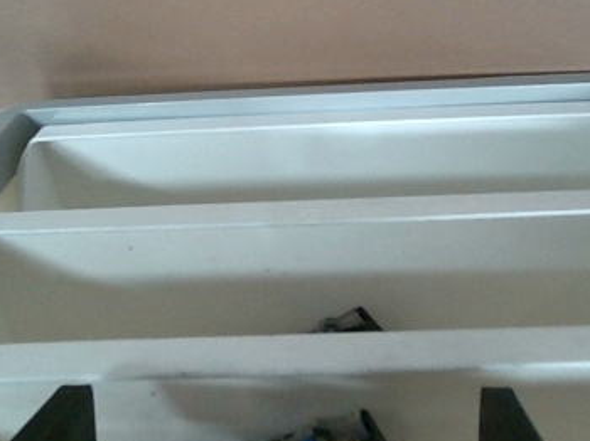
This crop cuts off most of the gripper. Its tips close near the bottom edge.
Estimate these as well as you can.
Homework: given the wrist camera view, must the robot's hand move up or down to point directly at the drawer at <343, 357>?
Up.

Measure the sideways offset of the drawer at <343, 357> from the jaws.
Right: 1.4 cm.

